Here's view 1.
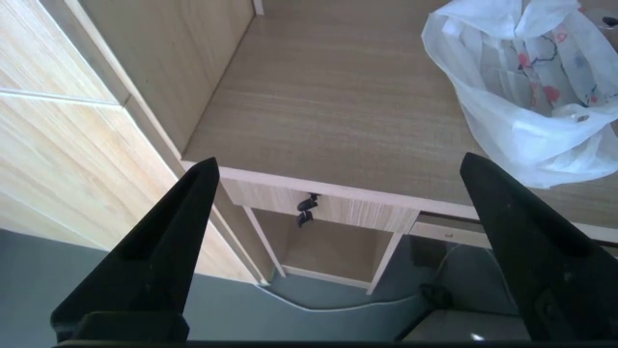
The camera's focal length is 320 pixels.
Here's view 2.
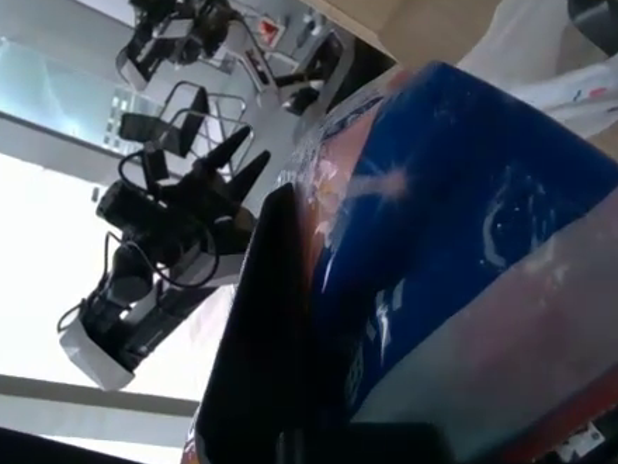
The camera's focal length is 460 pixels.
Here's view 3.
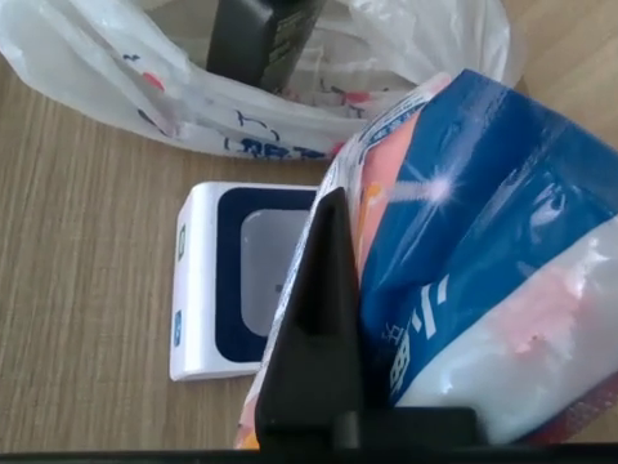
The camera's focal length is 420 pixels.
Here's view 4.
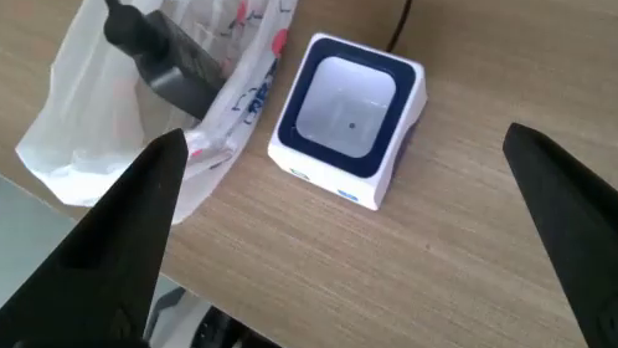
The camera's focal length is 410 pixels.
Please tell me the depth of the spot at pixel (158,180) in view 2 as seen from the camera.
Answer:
Around 58.6 centimeters
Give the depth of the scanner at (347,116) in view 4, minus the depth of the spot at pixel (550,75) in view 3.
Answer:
-5.5 centimeters
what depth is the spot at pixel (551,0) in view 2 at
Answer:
Around 52.2 centimeters
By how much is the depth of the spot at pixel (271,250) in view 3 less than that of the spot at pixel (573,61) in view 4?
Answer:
13.0 centimeters
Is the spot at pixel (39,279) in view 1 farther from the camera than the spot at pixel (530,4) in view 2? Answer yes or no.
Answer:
Yes
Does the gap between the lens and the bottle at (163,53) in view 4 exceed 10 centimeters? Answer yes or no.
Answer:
Yes
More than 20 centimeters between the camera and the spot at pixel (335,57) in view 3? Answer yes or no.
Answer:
Yes
